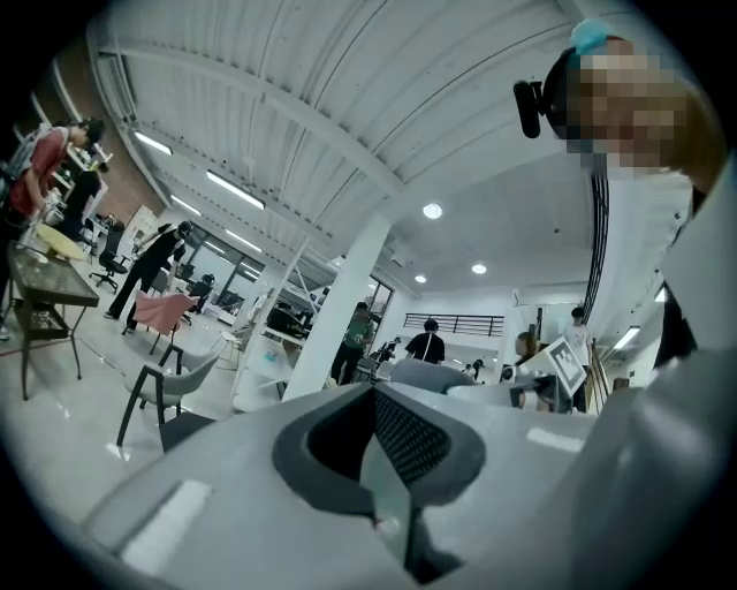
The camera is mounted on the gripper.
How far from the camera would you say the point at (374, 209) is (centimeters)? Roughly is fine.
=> 219
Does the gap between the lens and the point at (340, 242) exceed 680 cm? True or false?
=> false
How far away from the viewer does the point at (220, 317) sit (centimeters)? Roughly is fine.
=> 454
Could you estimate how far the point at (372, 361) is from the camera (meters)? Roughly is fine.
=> 4.12
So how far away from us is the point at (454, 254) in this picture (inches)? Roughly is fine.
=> 223
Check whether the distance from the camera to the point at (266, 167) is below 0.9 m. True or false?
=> false
